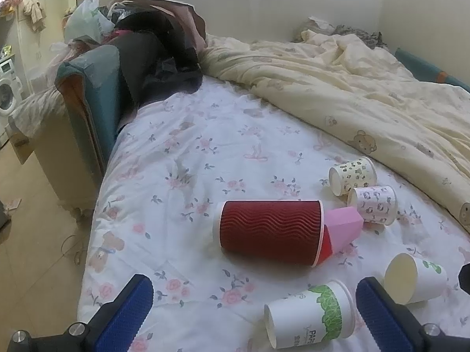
What's the red ribbed cup's width? Use centimeters. Format: JSON
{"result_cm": 7.0}
Next: overall length of the red ribbed cup. Use centimeters. Format: JSON
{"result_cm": 12.8}
Camera-to-red ribbed cup range? Use centimeters. Format: JSON
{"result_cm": 27.4}
